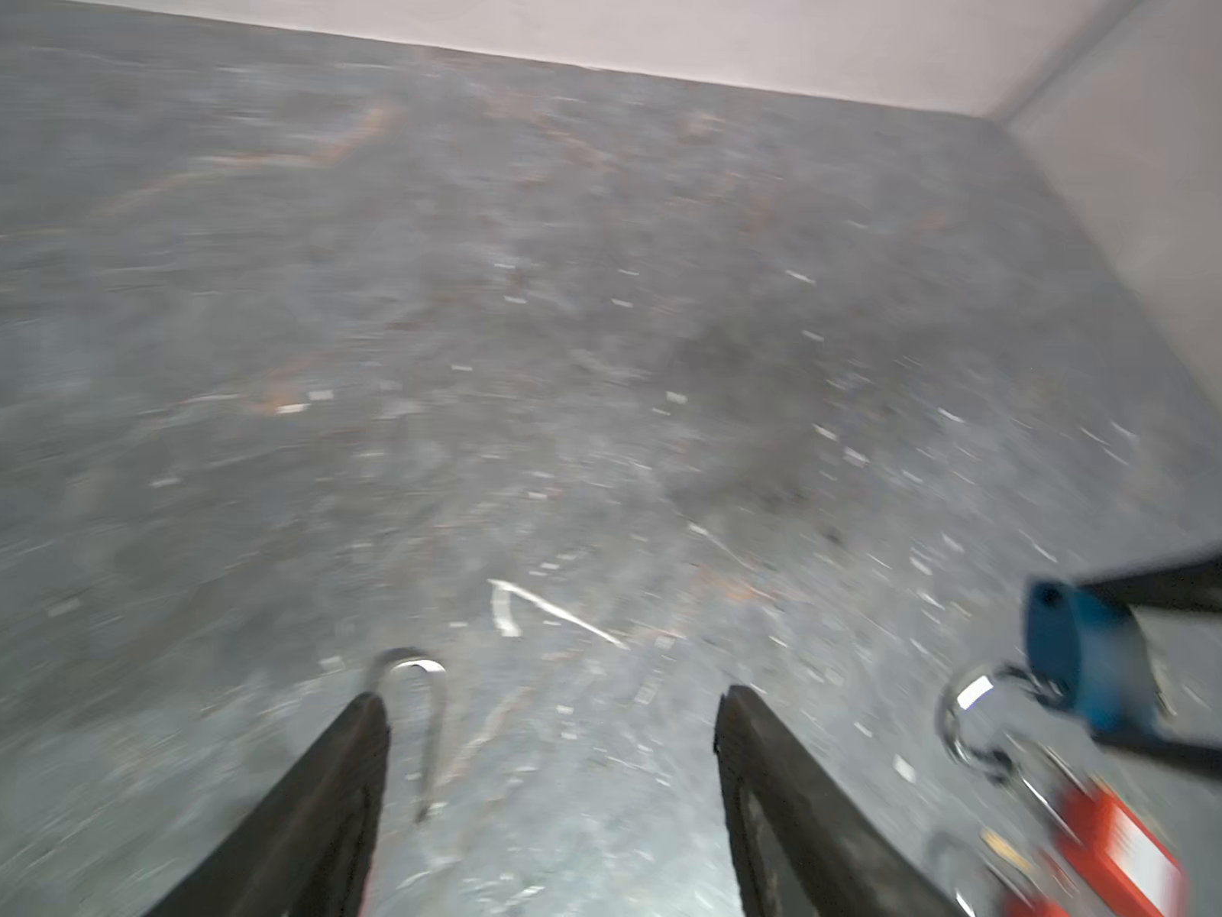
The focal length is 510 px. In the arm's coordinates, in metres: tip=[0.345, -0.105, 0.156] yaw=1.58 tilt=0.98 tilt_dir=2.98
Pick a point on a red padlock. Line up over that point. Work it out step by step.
Red padlock: pixel (1112, 851)
Where the gripper would land: (462, 732)
Offset right in the picture ≈ 0.330 m
Offset up in the picture ≈ -0.052 m
Picture right, in the arm's axes = (cos(yaw), sin(yaw)) = (cos(1.58), sin(1.58)) = (-0.009, 1.000)
Picture up, in the arm's axes = (-sin(yaw), cos(yaw)) = (-1.000, -0.009)
Move = offset right × picture right + offset up × picture up = 0.330 × (-0.009, 1.000) + (-0.052) × (-1.000, -0.009) = (0.049, 0.330) m
New position = tip + move = (0.345, -0.105) + (0.049, 0.330) = (0.394, 0.225) m
Length of the move = √(0.049² + 0.330²) = 0.334 m
Lined up to begin with (within 0.02 m)? 0.334 ≥ 0.02, so no
